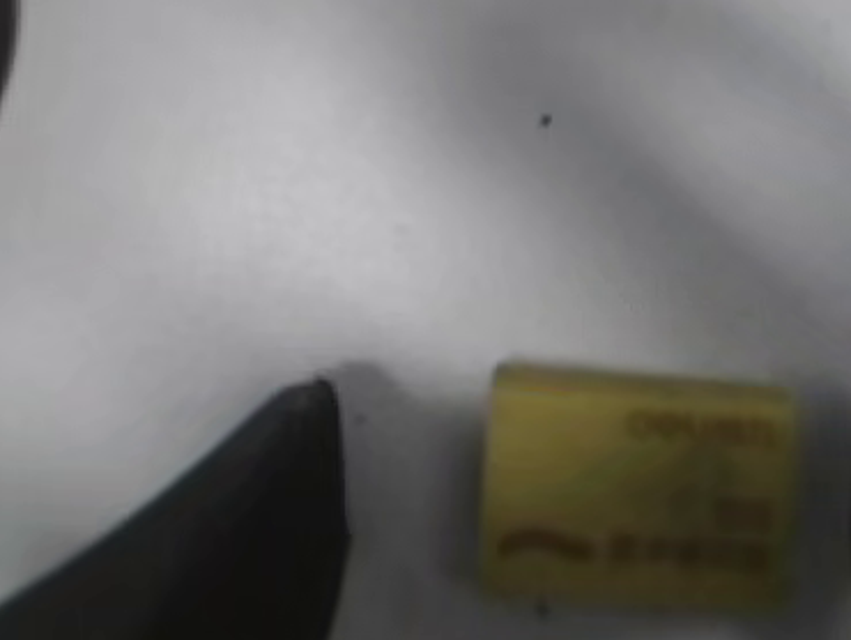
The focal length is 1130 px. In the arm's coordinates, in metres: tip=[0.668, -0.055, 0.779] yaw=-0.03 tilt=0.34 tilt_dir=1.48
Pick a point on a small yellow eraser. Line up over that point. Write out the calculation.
Small yellow eraser: pixel (633, 484)
Going straight down, the gripper lands at: (597, 493)
Error right in the picture ≈ 0.004 m
Error up in the picture ≈ 0.001 m
Picture right, in the arm's axes = (cos(yaw), sin(yaw)) = (cos(-0.03), sin(-0.03)) = (1.000, -0.030)
Picture up, in the arm's axes = (-sin(yaw), cos(yaw)) = (0.030, 1.000)
Move = error right · picture right + error up · picture up = 0.004 · (1.000, -0.030) + 0.001 · (0.030, 1.000) = (0.004, 0.001) m
New position = tip + move = (0.668, -0.055) + (0.004, 0.001) = (0.672, -0.054) m
Length of the move = √(0.004² + 0.001²) = 0.004 m
Already lined up (within 0.02 m)? 0.004 < 0.02, so yes
